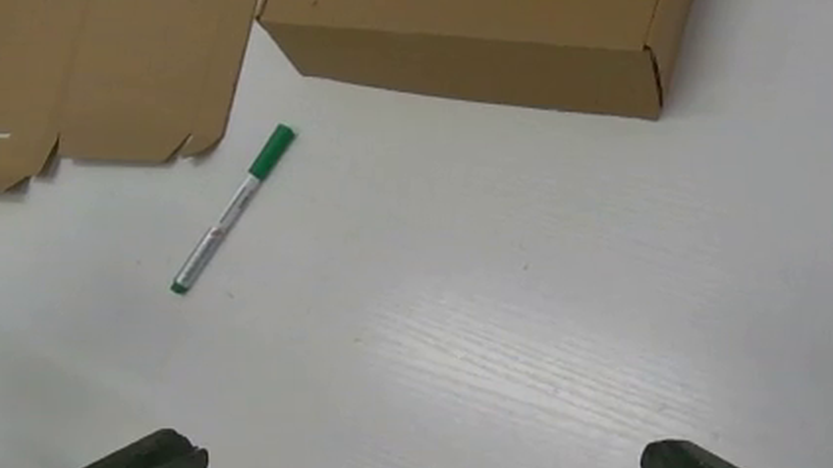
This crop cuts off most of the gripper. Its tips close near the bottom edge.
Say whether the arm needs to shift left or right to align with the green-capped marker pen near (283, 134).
left

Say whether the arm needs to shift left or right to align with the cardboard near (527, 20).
right

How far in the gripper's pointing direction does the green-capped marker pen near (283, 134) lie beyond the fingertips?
381 mm

